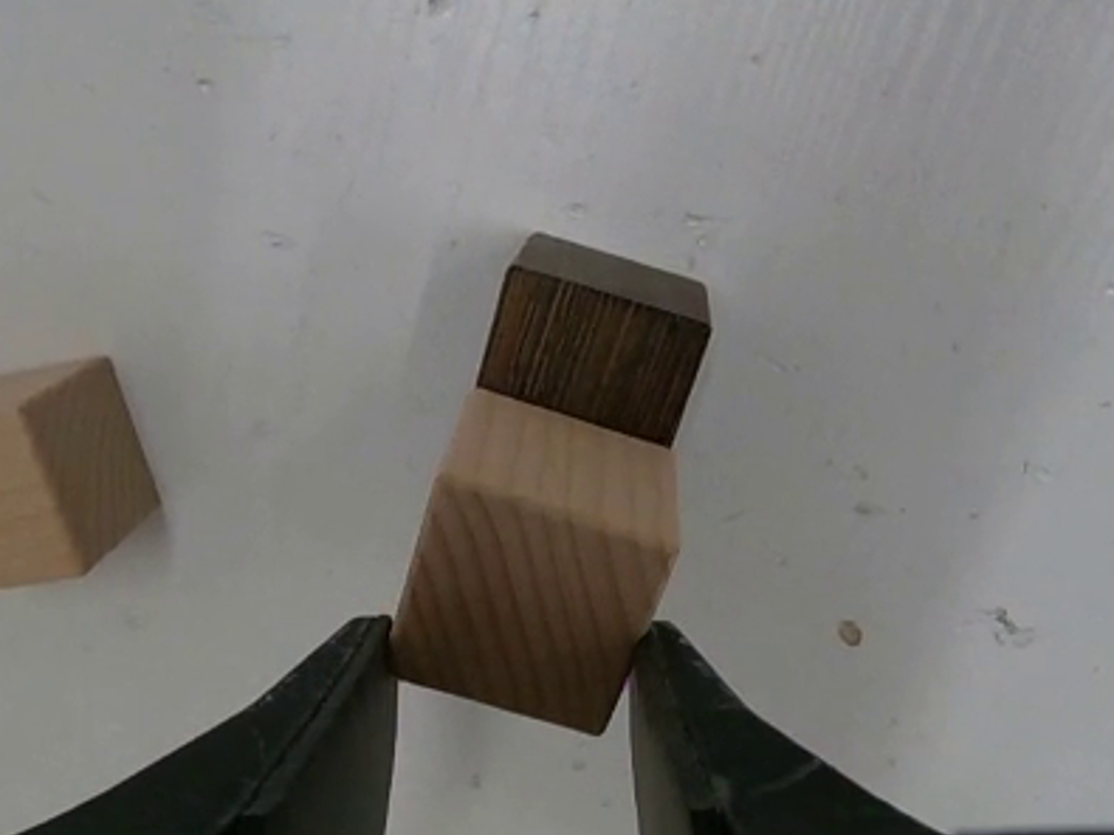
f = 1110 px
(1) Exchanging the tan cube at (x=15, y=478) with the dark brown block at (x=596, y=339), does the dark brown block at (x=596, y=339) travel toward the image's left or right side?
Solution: left
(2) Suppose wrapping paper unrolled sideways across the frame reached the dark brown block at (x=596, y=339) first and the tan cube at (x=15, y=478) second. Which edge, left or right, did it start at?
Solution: right
